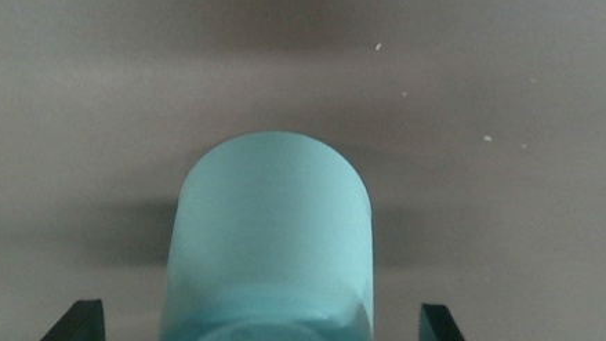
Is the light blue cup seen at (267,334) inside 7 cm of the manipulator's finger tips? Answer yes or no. yes
